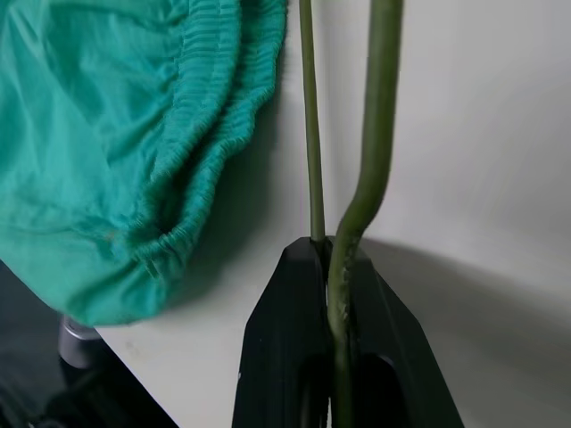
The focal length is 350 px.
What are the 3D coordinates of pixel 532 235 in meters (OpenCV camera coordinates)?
(0.057, 0.005, 0.079)

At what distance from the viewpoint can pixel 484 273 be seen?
0.084 meters

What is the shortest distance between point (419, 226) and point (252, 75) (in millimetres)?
65

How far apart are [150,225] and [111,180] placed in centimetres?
4.3

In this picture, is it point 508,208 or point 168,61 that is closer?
point 508,208

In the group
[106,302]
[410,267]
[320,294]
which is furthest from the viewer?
[106,302]

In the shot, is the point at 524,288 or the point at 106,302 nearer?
the point at 524,288

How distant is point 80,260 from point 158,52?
83mm

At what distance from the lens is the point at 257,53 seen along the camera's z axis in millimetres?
105

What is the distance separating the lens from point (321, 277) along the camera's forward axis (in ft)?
0.236

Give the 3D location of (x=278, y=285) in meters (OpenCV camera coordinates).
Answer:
(0.000, 0.014, 0.070)

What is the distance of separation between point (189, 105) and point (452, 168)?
0.078 m

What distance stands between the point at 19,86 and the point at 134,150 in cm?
10.0

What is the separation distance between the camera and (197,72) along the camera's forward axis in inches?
4.28

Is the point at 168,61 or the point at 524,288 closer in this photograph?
the point at 524,288

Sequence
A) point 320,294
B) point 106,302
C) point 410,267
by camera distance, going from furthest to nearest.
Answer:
point 106,302 > point 410,267 > point 320,294

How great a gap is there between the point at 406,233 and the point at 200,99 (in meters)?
0.072

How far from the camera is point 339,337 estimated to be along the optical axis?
0.206ft

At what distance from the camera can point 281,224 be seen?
0.366 feet

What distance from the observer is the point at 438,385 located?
0.185 feet

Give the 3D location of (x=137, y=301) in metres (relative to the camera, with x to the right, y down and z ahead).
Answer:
(-0.050, 0.031, 0.121)

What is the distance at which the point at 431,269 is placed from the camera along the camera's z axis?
0.091 m

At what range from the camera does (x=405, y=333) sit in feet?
0.205
